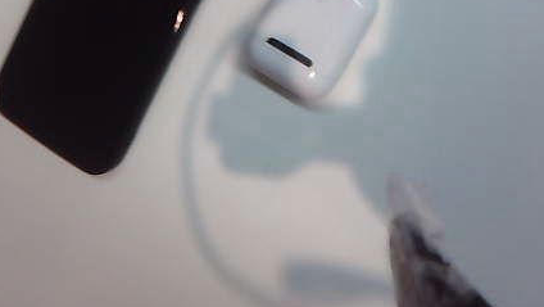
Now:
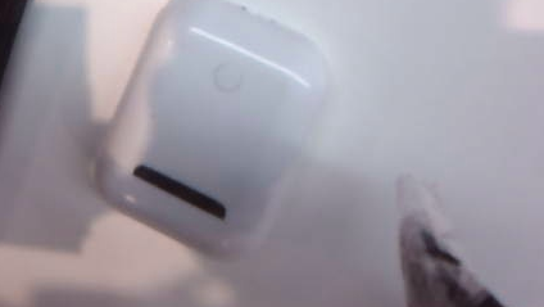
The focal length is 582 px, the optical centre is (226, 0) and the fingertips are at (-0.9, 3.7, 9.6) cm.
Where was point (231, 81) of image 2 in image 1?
out of view
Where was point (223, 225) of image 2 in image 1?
[309, 70]
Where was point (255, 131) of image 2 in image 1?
[332, 25]
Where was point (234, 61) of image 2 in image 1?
out of view
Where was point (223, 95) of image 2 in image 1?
[317, 4]
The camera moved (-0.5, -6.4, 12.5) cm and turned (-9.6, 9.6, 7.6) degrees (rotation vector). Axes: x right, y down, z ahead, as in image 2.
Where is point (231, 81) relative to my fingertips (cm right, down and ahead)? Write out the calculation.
Match in image 1: out of view, so can't triangulate
Depth by eye ≈ 13.0 cm
Right of the camera = (x − centre x) × depth / focal length = (231 − 226) × 13.0 / 582 = 0.1 cm
Down from the camera = (y − centre y) × depth / focal length = (81 − 0) × 13.0 / 582 = 1.8 cm
From the fingertips = (right, down, depth) − fingertips = (0.1, 1.8, 13.0) − (-0.9, 3.7, 9.6) = (1.0, -1.9, 3.4) cm
Between the fingers? no
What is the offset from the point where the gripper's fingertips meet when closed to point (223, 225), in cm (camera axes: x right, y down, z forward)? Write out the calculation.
Match in image 1: (309, 70)
Lens distortion: small
With the camera's turn undone = (309, 70) rotated by (9.6, -9.6, -7.6) degrees = (213, -33)
Shift in y = -33 − 225 = -258 px
Pixels from centre = -33 − 0 = -33 px
Depth = (focal length × move down − pixels from centre × move ahead) / shift = (582 × (-6.4) − (-33) × 12.5) / (-258) = (-3724.8 − (-412.5)) / (-258) = -3312.3 / (-258) = 12.8 cm
Right of the camera = (x − centre x) × depth / focal length = (223 − 226) × 12.8 / 582 = -0.1 cm
Down from the camera = (y − centre y) × depth / focal length = (225 − 0) × 12.8 / 582 = 4.9 cm
From the fingertips = (right, down, depth) − fingertips = (-0.1, 4.9, 12.8) − (-0.9, 3.7, 9.6) = (0.8, 1.2, 3.2) cm
Between the fingers? no
